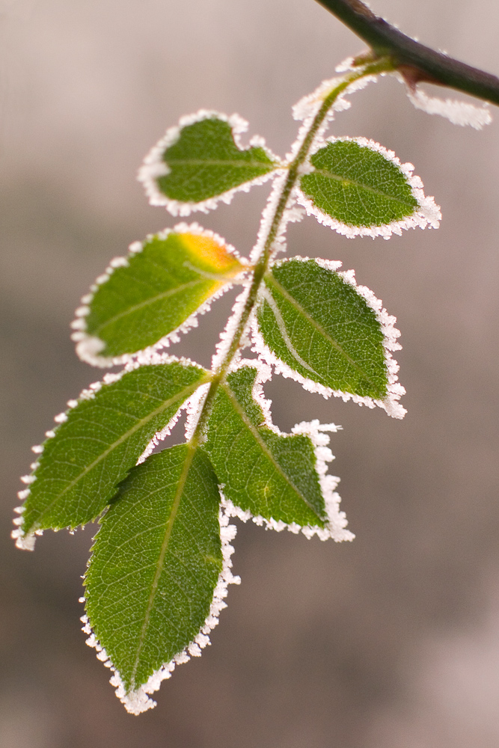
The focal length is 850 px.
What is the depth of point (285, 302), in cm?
8.4
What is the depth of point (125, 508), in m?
0.080
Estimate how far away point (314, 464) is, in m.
0.080
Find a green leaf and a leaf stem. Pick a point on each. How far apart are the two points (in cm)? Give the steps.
Green leaf: at (156, 570), depth: about 7.9 cm
Leaf stem: at (274, 233), depth: about 8.4 cm
Gap across the image: about 3.4 cm
Depth gap = 8.4 - 7.9 = 0.5 cm
Distance = sqrt(gap across the image^2 + depth gap^2) = sqrt(3.4^2 + 0.5^2) = 3.4 cm
